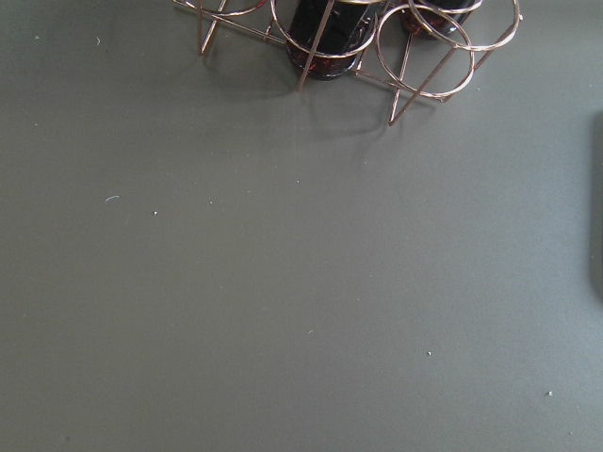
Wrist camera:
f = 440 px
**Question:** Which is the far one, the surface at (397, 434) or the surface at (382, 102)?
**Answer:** surface at (382, 102)

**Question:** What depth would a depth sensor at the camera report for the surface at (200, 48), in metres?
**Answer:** 0.380

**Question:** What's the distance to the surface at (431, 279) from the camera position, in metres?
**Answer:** 0.373

